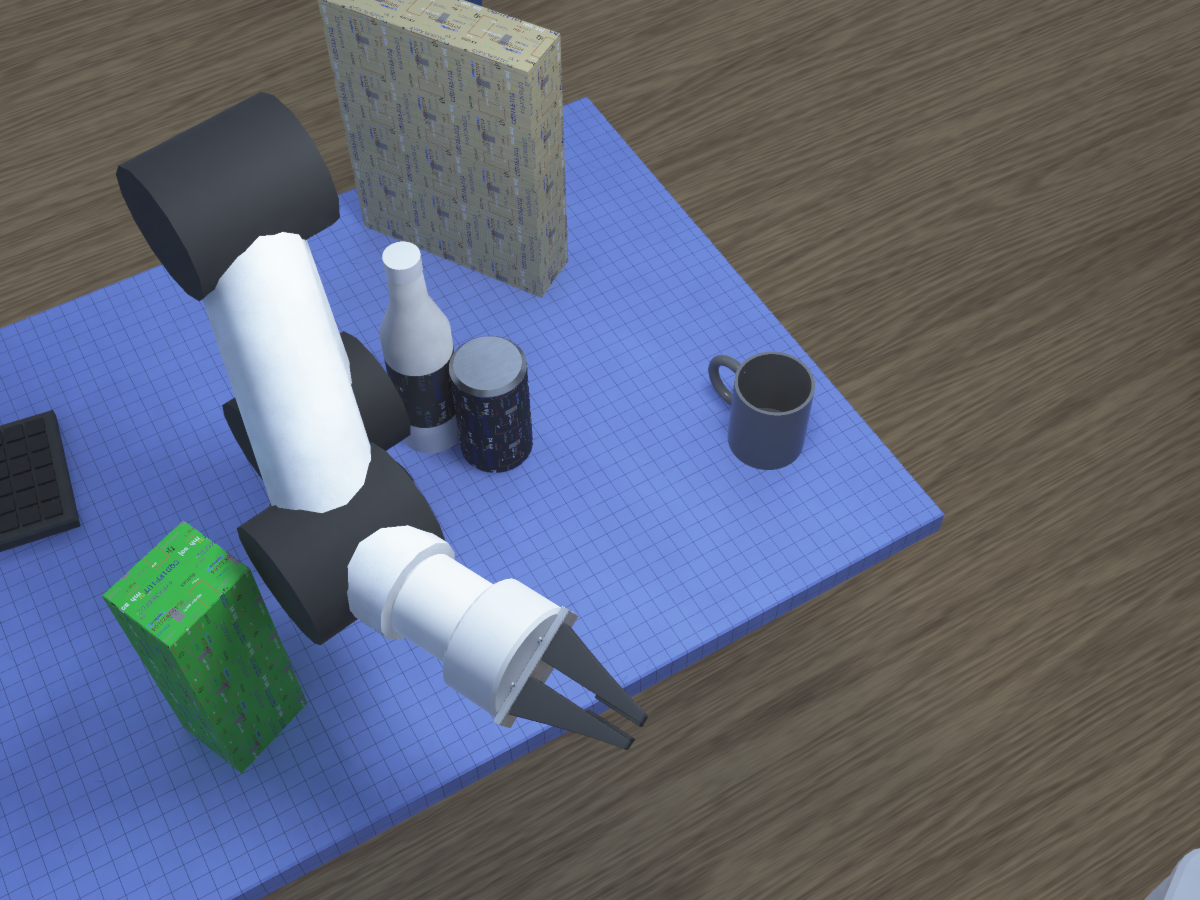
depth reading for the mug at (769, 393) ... 4 feet
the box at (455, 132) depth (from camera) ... 4 feet
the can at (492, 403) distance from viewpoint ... 4 feet
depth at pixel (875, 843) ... 6 feet
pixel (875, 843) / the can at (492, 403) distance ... 3 feet
